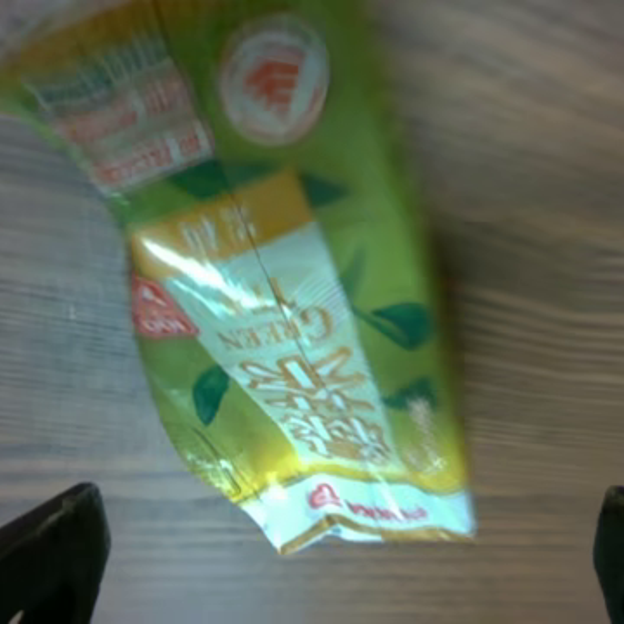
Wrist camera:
Does the TCP fall short of the green packet located at (208, 101) after 2 cm along its heading?
Yes
How much higher or lower than the tool line is the green packet located at (208, 101), as seen by the wrist camera?
Up: 6.3 cm
What's the horizontal offset of the green packet located at (208, 101) from the tool tip in this view?
Left: 2.5 cm
